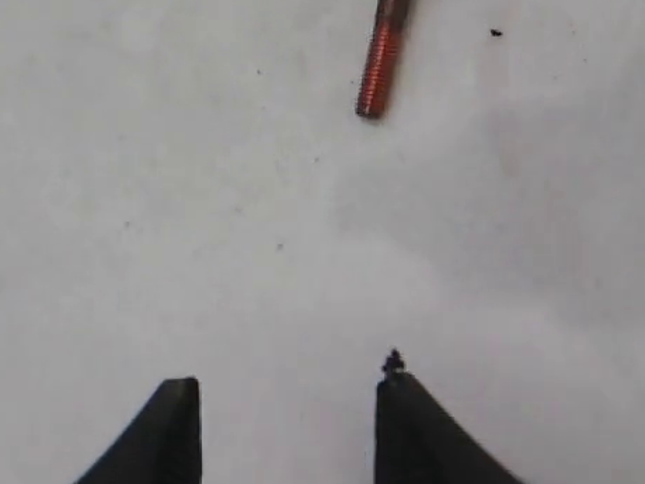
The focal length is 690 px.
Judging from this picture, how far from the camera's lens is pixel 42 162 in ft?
0.736

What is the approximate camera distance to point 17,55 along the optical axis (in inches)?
8.75

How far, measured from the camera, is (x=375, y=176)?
0.218 m

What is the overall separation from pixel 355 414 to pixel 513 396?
4.9 cm

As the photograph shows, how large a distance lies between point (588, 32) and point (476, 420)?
123mm

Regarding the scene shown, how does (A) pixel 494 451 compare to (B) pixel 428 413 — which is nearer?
(B) pixel 428 413

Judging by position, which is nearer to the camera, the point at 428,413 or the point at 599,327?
the point at 428,413

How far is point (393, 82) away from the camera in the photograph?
0.215 metres

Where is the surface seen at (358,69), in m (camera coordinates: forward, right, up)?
(0.216, 0.011, 0.054)

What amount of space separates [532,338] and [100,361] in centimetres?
13.9

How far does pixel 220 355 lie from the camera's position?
226 millimetres

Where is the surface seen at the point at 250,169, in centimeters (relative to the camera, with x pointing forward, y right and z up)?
(22.0, -2.3, 2.4)

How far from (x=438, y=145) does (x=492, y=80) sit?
0.025 metres

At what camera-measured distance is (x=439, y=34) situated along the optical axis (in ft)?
0.700

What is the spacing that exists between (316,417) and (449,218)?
0.077m

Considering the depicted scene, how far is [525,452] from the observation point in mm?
223

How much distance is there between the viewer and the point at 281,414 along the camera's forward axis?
0.742 feet

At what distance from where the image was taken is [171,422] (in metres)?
0.098

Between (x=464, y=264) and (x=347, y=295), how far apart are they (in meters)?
0.038

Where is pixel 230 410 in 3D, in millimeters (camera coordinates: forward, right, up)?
(227, -30, -55)
